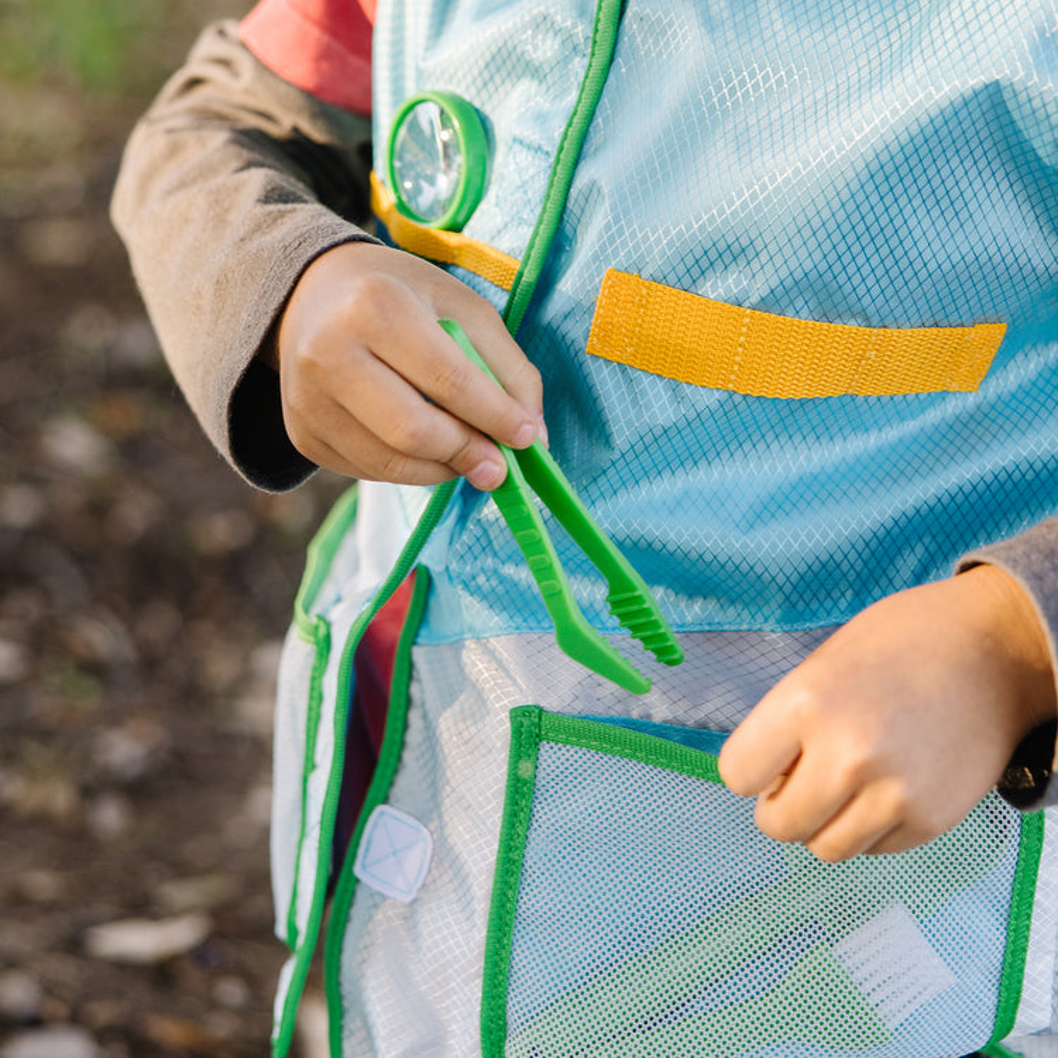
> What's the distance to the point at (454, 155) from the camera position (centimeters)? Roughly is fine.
60 centimeters.
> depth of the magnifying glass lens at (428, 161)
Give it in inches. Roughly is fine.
24 inches.
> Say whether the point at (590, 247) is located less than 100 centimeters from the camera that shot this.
Yes.
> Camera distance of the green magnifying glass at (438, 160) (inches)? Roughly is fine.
24 inches.
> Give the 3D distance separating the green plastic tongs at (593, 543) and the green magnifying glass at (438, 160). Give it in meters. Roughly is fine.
0.16 meters.
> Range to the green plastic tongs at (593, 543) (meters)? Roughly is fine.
0.55 meters.
